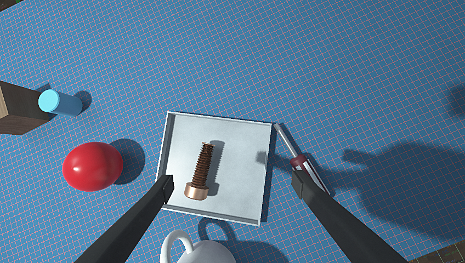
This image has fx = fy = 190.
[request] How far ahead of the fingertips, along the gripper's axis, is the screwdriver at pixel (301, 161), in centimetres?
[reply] Looks like 8.4 cm.
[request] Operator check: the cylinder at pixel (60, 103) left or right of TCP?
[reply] Left, I think.
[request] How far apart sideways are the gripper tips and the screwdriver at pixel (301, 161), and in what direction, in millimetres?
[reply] About 89 mm to the right, I think.
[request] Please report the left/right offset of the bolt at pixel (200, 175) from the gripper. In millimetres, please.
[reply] Around 41 mm to the left.
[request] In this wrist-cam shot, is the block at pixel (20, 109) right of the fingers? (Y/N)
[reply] N.
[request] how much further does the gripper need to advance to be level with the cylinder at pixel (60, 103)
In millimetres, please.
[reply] The cylinder at pixel (60, 103): 135 mm.
